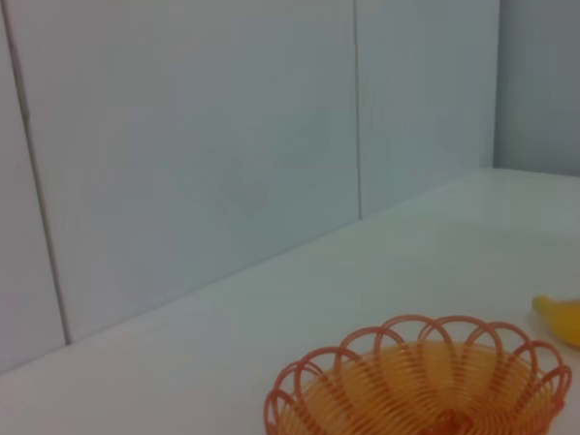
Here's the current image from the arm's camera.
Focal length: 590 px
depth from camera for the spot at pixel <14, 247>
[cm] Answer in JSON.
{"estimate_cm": 41.8}
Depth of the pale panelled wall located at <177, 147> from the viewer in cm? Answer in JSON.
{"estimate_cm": 50.6}
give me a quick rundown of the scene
An orange woven basket with a looped rim sits on a white surface, cut off by the bottom of the frame. Part of a yellow object shows at the right edge. Pale panels with dark seams run along the back, and the image is a bit blurry.
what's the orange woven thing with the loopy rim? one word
Basket
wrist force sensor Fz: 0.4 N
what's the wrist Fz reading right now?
0.4 N
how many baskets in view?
Just one
